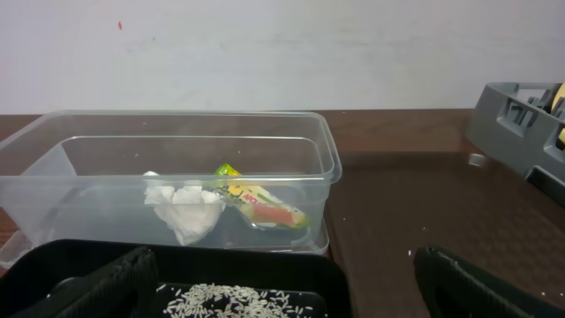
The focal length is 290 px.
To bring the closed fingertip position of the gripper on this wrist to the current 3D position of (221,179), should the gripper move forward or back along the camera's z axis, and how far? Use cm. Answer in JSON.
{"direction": "forward", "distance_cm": 14.4}

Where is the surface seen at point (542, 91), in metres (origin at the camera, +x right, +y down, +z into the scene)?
(0.467, -0.124, 0.514)

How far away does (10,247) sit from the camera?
280 mm

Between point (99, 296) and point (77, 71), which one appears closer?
point (99, 296)

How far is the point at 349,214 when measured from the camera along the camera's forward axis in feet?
1.137

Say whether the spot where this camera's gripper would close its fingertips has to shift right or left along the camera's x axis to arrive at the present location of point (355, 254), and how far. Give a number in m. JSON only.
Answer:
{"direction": "right", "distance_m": 0.074}

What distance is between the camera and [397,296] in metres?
0.257

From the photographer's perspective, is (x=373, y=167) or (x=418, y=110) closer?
(x=373, y=167)

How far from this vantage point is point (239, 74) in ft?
1.850

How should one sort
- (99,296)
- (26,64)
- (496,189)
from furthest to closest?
1. (26,64)
2. (496,189)
3. (99,296)

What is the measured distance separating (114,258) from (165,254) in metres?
0.046

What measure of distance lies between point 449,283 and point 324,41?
54.4 centimetres

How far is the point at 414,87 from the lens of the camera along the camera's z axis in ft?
2.023

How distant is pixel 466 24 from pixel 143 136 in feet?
2.040

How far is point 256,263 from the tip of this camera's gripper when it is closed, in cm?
16.7

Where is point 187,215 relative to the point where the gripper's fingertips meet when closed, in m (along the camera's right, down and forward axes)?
(-0.088, 0.017, 0.168)

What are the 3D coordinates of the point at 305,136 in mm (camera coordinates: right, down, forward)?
(25, -28, 354)

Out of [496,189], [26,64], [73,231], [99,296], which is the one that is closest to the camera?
[99,296]

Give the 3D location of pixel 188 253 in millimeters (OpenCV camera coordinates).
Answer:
(-84, 82, 249)

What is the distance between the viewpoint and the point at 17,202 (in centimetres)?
24.6

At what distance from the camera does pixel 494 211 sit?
0.356m

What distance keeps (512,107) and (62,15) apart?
0.753 m

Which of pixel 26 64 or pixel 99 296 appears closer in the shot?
pixel 99 296

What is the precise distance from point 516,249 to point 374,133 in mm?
283

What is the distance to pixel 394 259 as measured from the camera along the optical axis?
292 millimetres

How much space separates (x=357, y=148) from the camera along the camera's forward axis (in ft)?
1.591

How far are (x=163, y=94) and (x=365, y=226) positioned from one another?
45.8 centimetres
